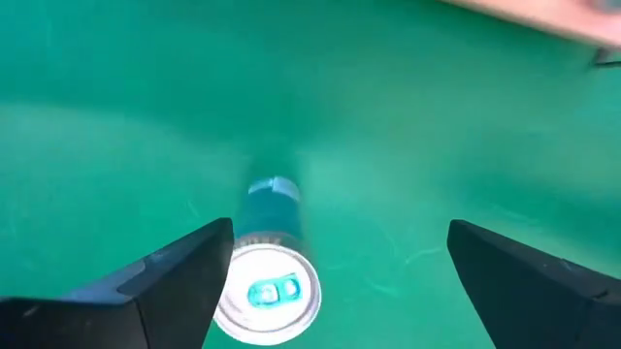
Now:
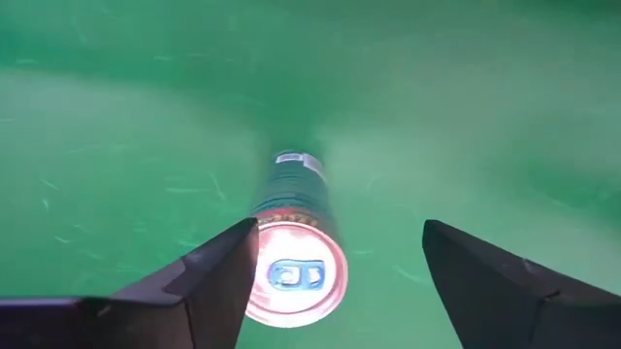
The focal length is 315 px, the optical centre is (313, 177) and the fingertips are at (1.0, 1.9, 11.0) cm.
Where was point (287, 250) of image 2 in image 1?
[264, 271]
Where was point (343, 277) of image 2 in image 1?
[318, 294]
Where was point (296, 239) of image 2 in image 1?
[272, 260]
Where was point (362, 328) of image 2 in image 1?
[340, 343]
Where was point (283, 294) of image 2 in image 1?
[263, 312]
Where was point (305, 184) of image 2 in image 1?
[278, 207]
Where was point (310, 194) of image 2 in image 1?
[283, 216]
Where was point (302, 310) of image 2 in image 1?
[281, 328]
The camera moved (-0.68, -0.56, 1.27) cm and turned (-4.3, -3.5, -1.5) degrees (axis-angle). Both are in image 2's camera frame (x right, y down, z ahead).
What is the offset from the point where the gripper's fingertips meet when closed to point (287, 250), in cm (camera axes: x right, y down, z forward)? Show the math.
Same point in image 1: (264, 271)
Lens distortion: small
With the camera's turn undone = (264, 271) rotated by (4.3, 3.5, 1.5) degrees = (282, 244)
Shift in y = 244 - 250 = -6 px, too small to triangulate
Depth ≈ 13.5 cm
Right of the camera = (x - centre x) · depth / focal length = (287 - 313) · 13.5 / 315 = -1.1 cm
Down from the camera = (y - centre y) · depth / focal length = (250 - 177) · 13.5 / 315 = 3.1 cm
Offset = (right, down, depth) - fingertips = (-1.1, 3.1, 13.5) - (1.0, 1.9, 11.0) = (-2.1, 1.2, 2.5) cm
Between the fingers? no
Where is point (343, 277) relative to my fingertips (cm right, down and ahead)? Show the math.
Same point in image 1: (318, 294)
Lens distortion: small
With the camera's turn undone = (318, 294) rotated by (4.3, 3.5, 1.5) degrees = (334, 268)
Shift in x = 334 - 343 = -9 px, too small to triangulate
Depth ≈ 14.2 cm
Right of the camera = (x - centre x) · depth / focal length = (343 - 313) · 14.2 / 315 = 1.4 cm
Down from the camera = (y - centre y) · depth / focal length = (277 - 177) · 14.2 / 315 = 4.5 cm
Offset = (right, down, depth) - fingertips = (1.4, 4.5, 14.2) - (1.0, 1.9, 11.0) = (0.4, 2.6, 3.2) cm
Between the fingers? no
